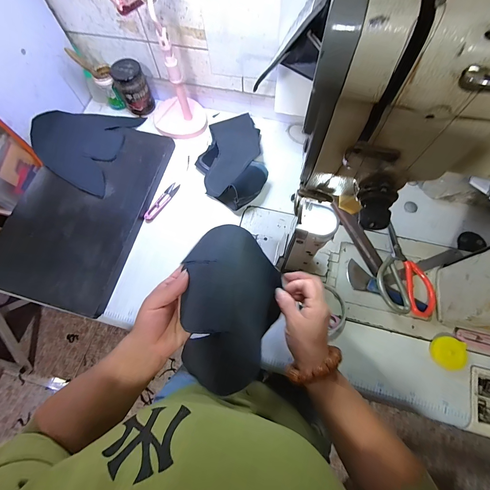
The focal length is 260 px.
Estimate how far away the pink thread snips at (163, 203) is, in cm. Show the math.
Opposite edges: (178, 183), (145, 221)
Actual span ≈ 10.5 cm
Span in the image = √((178 - 145)² + (221 - 183)²) = 50 px
Distance from the camera = focal length × actual span / span in the image = 260 × 10.5 / 50 = 54.6 cm
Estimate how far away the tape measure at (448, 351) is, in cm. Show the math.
Opposite edges: (429, 353), (467, 353)
Actual span ≈ 6.2 cm
Span in the image = 467 - 429 = 38 px
Distance from the camera = focal length × actual span / span in the image = 260 × 6.2 / 38 = 42.4 cm
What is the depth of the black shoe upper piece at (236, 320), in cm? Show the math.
Opposite edges: (231, 224), (227, 396)
Actual span ≈ 21.5 cm
Span in the image = √((231 - 227)² + (396 - 224)²) = 172 px
Distance from the camera = focal length × actual span / span in the image = 260 × 21.5 / 172 = 32.5 cm
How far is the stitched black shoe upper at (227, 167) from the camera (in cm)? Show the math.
Opposite edges: (234, 116), (234, 211)
Actual span ≈ 19.8 cm
Span in the image = 211 - 116 = 95 px
Distance from the camera = focal length × actual span / span in the image = 260 × 19.8 / 95 = 54.2 cm
